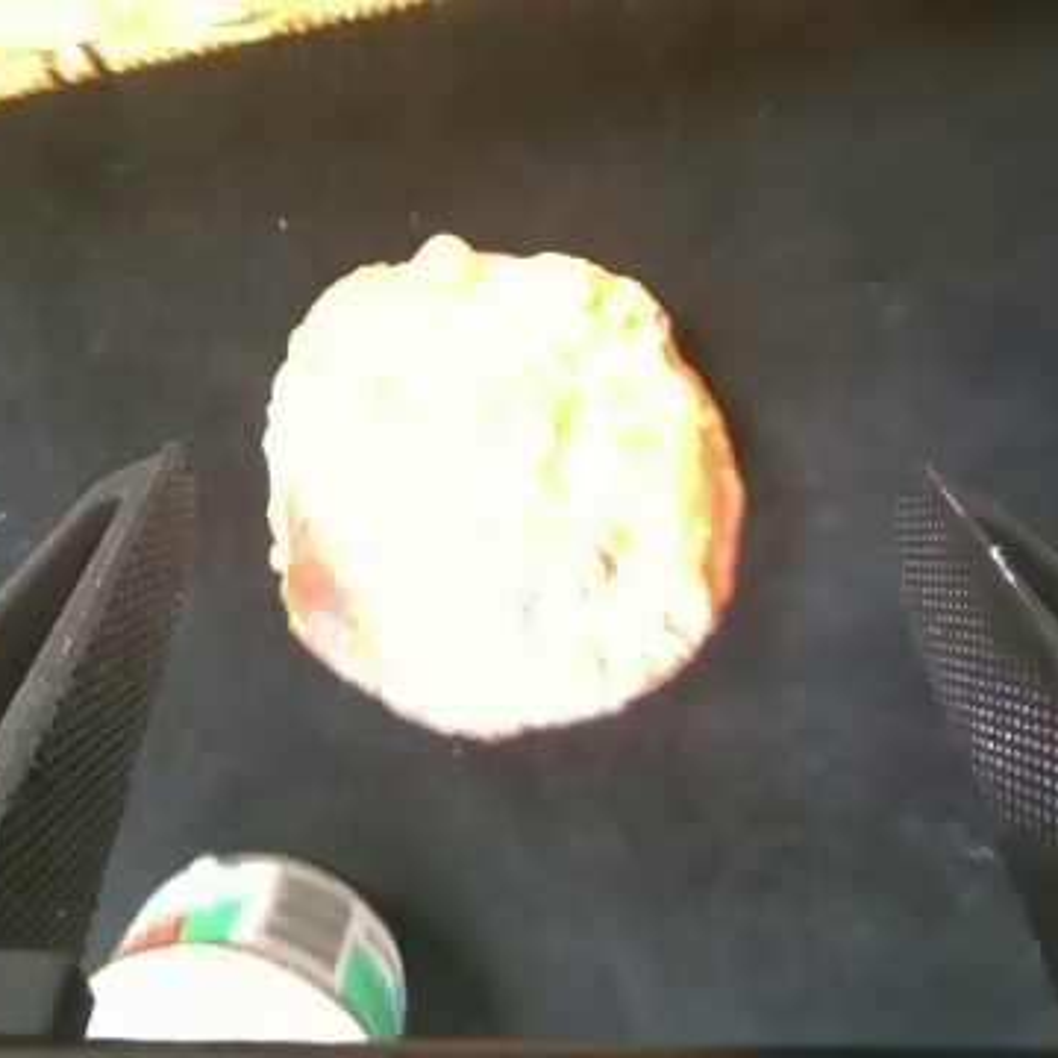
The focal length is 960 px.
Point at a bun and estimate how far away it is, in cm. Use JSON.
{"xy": [501, 486], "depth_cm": 12.5}
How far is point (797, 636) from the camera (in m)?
0.18
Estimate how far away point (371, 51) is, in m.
0.16
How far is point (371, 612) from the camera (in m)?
0.13
